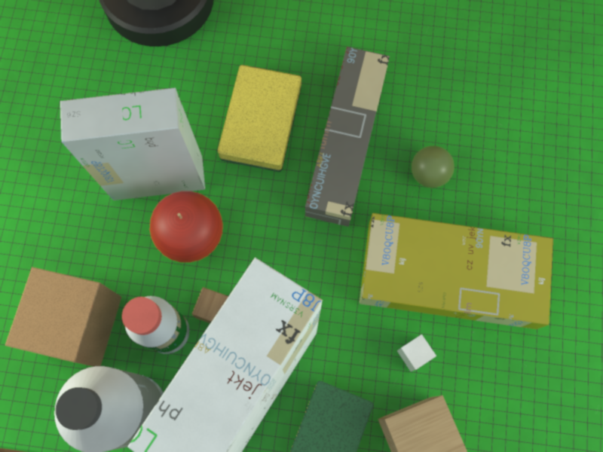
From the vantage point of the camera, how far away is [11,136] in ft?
2.371

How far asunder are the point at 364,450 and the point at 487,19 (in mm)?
483

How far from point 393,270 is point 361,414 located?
13.7cm

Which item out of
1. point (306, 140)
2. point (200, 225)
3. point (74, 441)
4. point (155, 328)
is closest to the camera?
point (74, 441)

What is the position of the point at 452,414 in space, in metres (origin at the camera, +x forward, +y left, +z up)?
(0.646, -0.144, -0.180)

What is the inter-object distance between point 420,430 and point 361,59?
0.374 m

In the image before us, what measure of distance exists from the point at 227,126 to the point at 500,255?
303mm

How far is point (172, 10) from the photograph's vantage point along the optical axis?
72.4 cm

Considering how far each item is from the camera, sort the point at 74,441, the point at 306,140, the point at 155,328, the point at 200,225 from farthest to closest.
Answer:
the point at 306,140
the point at 200,225
the point at 155,328
the point at 74,441

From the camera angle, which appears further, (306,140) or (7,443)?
(306,140)

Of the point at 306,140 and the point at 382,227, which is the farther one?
the point at 306,140

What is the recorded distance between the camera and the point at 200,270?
2.243 ft

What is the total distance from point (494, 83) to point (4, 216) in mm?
538

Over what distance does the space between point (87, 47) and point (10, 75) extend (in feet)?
0.290

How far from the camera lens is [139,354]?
661mm

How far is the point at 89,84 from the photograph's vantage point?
2.424ft

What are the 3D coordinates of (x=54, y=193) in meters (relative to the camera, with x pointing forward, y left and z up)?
(0.705, 0.257, 0.033)

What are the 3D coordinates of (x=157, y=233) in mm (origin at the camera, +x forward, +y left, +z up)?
(637, 135, -7)

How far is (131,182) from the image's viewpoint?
25.98 inches

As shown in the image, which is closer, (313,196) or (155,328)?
(155,328)

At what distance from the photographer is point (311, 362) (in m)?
0.659

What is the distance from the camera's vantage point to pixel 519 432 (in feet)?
2.105

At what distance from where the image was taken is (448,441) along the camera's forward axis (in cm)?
58.7
